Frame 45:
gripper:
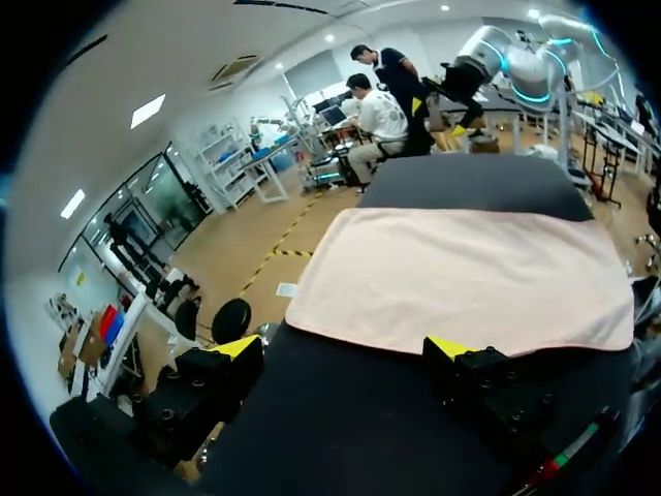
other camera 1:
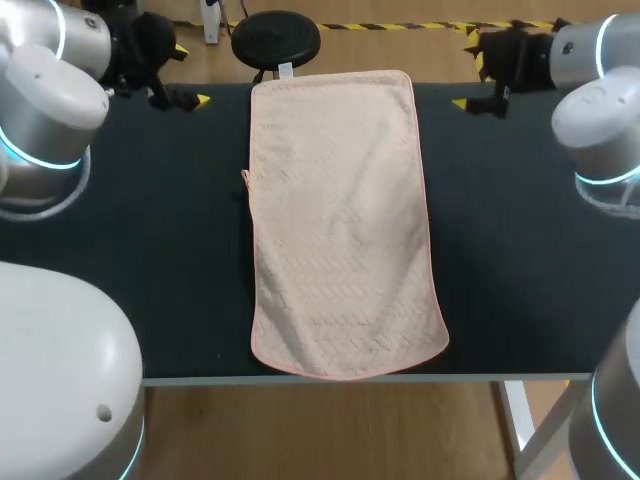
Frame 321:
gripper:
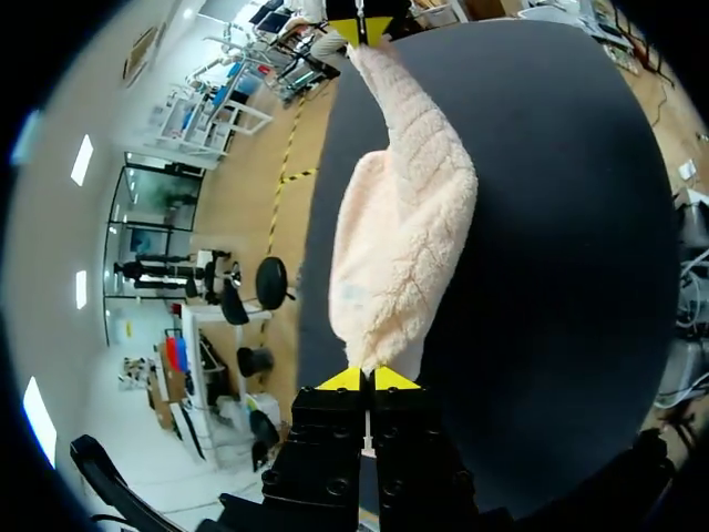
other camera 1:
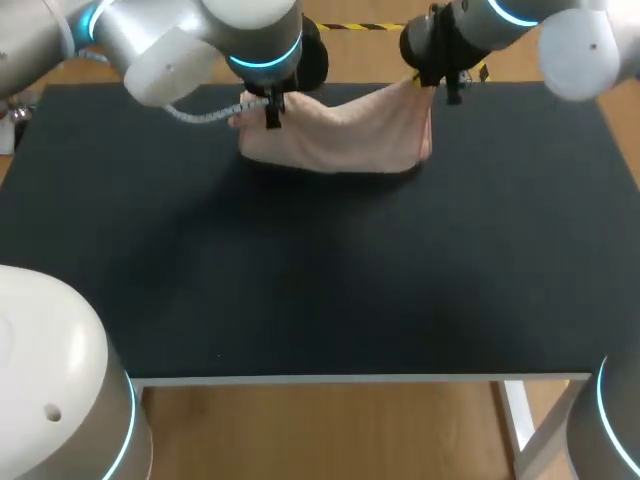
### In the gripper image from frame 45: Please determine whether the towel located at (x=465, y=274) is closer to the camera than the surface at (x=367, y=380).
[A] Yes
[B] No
B

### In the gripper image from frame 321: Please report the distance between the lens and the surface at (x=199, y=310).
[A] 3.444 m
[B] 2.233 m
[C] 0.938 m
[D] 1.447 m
D

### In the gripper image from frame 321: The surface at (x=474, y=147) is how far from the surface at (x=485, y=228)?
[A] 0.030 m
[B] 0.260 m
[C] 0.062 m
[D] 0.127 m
D

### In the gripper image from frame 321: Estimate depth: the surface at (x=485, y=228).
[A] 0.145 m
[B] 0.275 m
B

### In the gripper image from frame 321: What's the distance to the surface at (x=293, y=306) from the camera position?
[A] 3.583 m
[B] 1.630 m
B

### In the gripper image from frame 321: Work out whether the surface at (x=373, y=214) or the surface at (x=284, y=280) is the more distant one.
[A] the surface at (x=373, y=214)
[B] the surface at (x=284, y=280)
B

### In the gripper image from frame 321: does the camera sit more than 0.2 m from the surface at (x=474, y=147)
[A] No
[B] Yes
B

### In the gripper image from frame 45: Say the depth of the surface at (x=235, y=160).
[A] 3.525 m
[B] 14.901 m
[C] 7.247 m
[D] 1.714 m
A

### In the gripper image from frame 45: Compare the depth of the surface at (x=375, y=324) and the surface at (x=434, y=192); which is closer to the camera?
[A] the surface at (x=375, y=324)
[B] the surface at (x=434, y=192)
A

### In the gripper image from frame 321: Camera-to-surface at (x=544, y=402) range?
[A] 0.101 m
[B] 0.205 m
B

